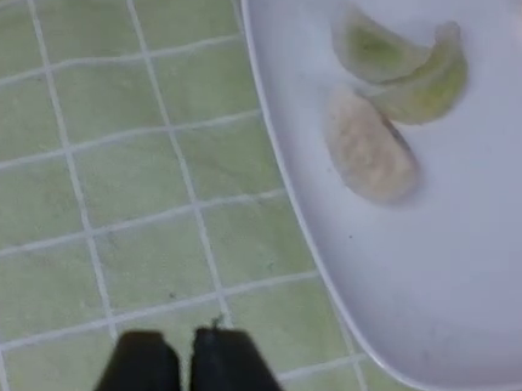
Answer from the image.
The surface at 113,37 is 0.0 inches above the table.
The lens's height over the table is 17.6 inches.
